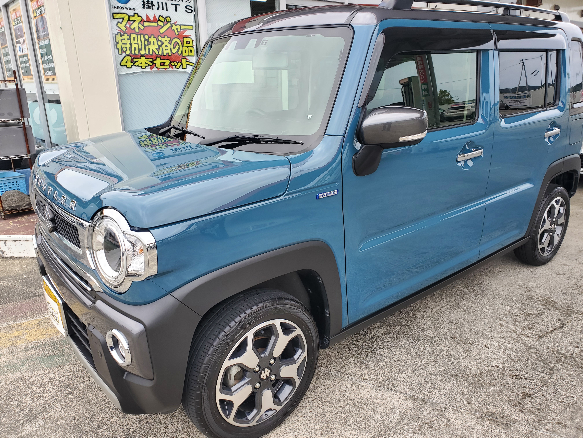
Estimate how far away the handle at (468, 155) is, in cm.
217.0
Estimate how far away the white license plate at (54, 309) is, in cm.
178.6
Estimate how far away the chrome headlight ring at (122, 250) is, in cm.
134.2
